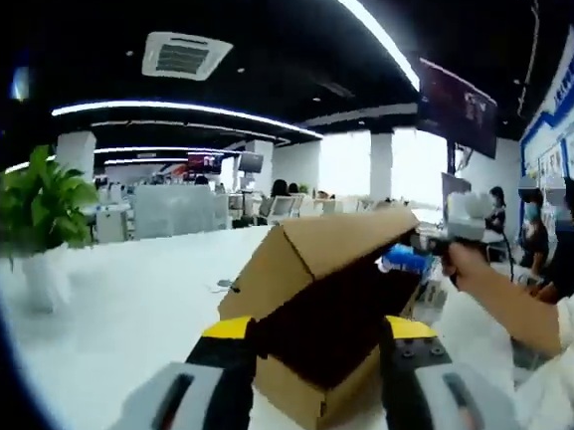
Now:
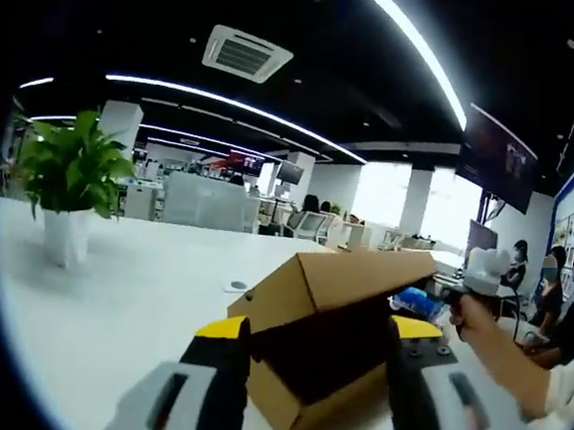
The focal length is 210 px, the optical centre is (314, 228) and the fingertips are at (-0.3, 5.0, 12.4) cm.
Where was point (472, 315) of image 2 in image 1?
[463, 262]
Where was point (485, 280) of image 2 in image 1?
[470, 224]
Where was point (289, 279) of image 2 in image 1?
[276, 251]
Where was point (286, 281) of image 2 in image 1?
[272, 254]
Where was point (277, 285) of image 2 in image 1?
[263, 261]
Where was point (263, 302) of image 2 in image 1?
[253, 285]
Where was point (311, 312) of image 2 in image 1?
[312, 281]
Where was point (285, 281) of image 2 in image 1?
[271, 255]
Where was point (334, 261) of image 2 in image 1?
[318, 225]
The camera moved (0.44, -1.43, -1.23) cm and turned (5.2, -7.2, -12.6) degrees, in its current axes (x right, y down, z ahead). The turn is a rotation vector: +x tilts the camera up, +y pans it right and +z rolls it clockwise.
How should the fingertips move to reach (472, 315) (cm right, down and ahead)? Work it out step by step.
Match in image 1: (463, 262)
Lens distortion: too large to triangulate
Depth by eye ≈ 22.6 cm
Right of the camera ≈ 23.3 cm
Down from the camera ≈ 12.8 cm
Offset = (right, down, depth) − fingertips = (23.3, 12.8, 22.6) − (-0.3, 5.0, 12.4) = (23.6, 7.8, 10.2) cm
Would the fingertips close on that exact spot? no
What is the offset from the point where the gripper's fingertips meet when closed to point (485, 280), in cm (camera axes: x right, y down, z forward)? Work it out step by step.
Match in image 1: (470, 224)
Lens distortion: too large to triangulate
Depth by eye ≈ 22.1 cm
Right of the camera ≈ 24.8 cm
Down from the camera ≈ 7.4 cm
Offset = (right, down, depth) − fingertips = (24.8, 7.4, 22.1) − (-0.3, 5.0, 12.4) = (25.1, 2.4, 9.7) cm
Would the fingertips close on that exact spot? no
